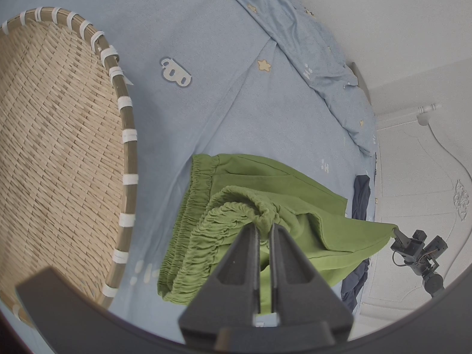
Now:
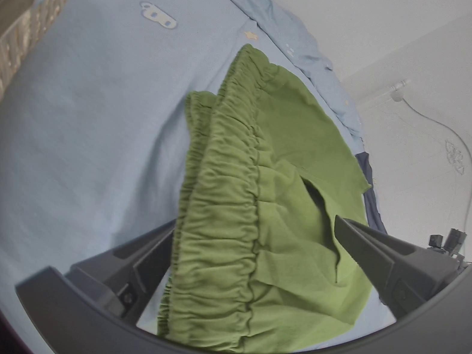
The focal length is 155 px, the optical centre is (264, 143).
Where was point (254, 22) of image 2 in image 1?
[274, 43]
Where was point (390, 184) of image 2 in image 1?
[390, 207]
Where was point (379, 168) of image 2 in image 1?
[384, 189]
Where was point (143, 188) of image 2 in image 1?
[166, 212]
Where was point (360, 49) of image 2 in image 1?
[397, 60]
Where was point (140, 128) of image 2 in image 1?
[165, 180]
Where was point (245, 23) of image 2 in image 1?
[262, 49]
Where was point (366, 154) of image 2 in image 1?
[366, 177]
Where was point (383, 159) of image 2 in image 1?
[392, 181]
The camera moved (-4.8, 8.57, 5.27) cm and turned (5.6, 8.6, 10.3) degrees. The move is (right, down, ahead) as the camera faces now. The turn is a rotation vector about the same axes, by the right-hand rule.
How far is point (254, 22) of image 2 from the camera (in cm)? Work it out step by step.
In image 1: (274, 43)
Lens distortion: too large to triangulate
Depth ≈ 33.5 cm
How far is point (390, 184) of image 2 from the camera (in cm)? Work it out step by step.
In image 1: (390, 207)
Lens distortion: too large to triangulate
Depth ≈ 78.0 cm
